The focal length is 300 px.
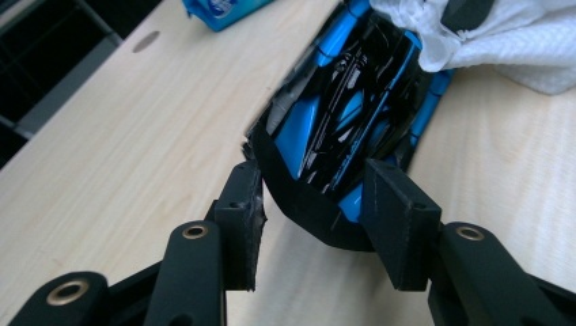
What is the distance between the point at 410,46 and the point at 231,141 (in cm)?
13.4

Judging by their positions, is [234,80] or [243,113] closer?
[243,113]

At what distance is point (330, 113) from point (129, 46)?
47.5cm

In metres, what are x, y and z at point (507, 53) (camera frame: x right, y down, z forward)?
(0.095, -0.048, 0.127)

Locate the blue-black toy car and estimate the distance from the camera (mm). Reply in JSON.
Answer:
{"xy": [353, 107], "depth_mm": 106}

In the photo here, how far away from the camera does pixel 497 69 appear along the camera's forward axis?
0.491 ft

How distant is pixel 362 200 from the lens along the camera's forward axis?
0.10m

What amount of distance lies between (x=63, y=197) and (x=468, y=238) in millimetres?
330

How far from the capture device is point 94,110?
14.49 inches

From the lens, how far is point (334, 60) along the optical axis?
10.4 cm

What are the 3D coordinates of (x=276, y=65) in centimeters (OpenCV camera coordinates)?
(-1.0, -8.1, 24.4)

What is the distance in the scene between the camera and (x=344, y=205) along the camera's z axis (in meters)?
0.10

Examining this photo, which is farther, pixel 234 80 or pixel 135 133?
pixel 135 133

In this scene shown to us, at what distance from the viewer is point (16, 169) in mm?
374

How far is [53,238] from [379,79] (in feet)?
0.92

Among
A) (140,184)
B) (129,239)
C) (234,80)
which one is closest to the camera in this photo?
(129,239)

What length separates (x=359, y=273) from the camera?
0.12m

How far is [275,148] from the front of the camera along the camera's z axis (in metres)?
0.10
